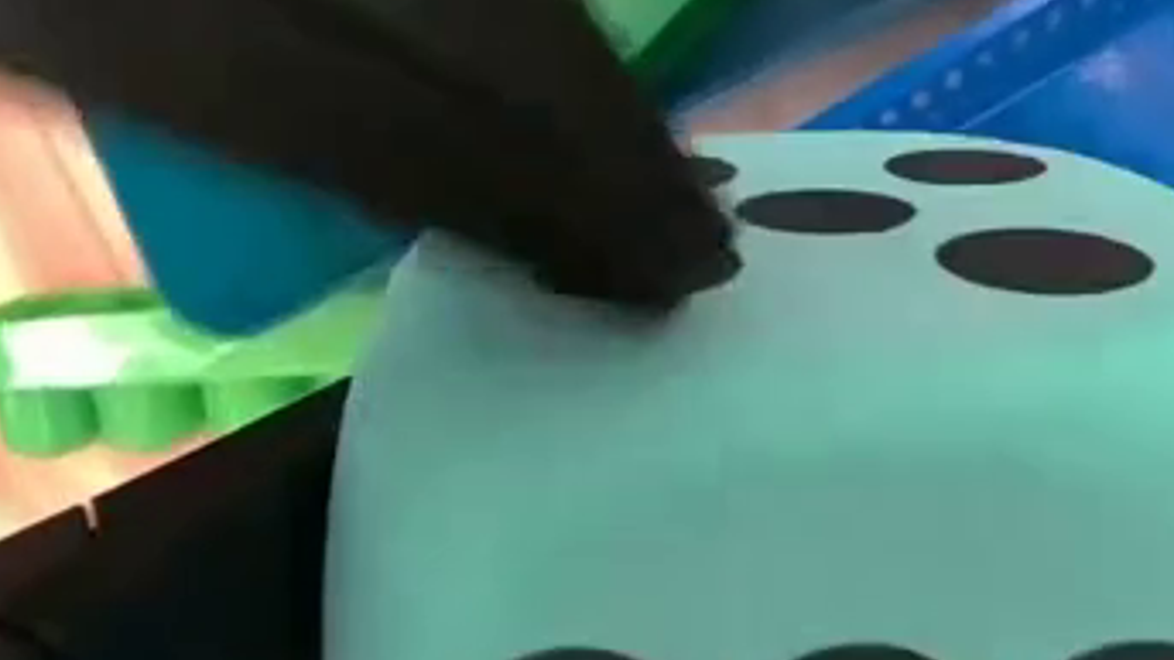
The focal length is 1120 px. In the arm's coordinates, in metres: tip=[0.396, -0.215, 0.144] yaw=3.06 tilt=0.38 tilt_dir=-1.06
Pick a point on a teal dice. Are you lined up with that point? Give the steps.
Teal dice: pixel (771, 295)
Going straight down, the gripper lands at: (827, 418)
Offset right in the image: about 0.000 m
Offset up in the image: about 0.015 m
Image right, in the arm's axes = (cos(yaw), sin(yaw)) = (cos(3.06), sin(3.06)) = (-0.997, 0.082)
Image up, in the arm's axes = (-sin(yaw), cos(yaw)) = (-0.082, -0.997)
Move = offset right * image right + offset up * image up = 0.000 * (-0.997, 0.082) + 0.015 * (-0.082, -0.997) = (-0.001, -0.015) m
Goal = tip + move = (0.396, -0.215) + (-0.001, -0.015) = (0.395, -0.230) m
Distance to move = sqrt((-0.001)^2 + (-0.015)^2) = 0.015 m
Lined up (within 0.02 m)? 0.015 < 0.02, so yes
